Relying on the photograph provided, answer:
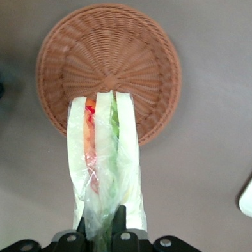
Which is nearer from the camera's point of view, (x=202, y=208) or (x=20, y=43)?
(x=20, y=43)

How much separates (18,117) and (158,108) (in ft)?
1.095

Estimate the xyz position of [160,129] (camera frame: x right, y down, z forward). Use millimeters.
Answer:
(72, 6, 505)

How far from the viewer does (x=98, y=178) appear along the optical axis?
0.451ft

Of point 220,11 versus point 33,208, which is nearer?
point 220,11

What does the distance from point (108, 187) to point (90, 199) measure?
12 millimetres

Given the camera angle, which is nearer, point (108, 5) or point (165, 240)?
point (165, 240)

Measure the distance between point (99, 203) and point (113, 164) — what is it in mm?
22

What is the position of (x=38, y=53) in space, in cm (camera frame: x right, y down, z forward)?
(-19.3, -15.8, 56.0)

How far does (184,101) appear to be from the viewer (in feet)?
1.787

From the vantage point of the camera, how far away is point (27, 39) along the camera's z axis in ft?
1.824

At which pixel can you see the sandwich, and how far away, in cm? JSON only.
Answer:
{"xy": [104, 160], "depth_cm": 14.1}

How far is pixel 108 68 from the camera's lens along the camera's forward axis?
531mm

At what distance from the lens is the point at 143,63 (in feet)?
1.706

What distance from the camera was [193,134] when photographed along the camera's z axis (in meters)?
0.559

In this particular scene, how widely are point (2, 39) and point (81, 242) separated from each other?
0.570 meters

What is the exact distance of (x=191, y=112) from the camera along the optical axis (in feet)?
1.801

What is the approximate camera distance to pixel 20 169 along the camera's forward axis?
633 mm

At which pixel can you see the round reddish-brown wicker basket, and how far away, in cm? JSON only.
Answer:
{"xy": [110, 64], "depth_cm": 52.9}
